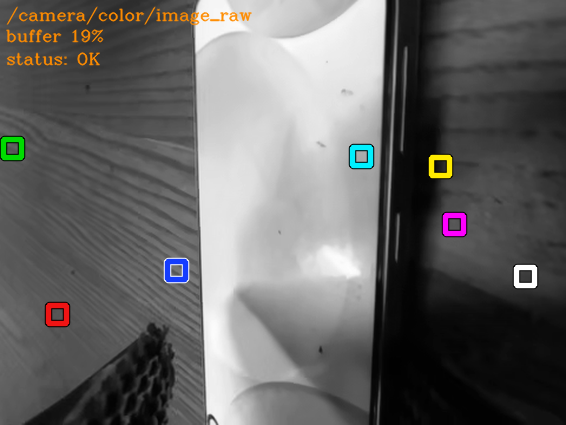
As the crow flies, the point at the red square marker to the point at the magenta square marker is 24 centimeters.
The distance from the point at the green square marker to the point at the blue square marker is 18 centimeters.
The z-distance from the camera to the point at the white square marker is 8 centimeters.
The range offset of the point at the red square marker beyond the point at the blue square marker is 8 centimeters.
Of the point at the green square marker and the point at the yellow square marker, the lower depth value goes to the point at the yellow square marker.
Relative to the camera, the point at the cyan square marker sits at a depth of 9 centimeters.
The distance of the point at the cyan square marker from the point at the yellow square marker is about 2 centimeters.
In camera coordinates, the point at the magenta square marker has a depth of 8 centimeters.
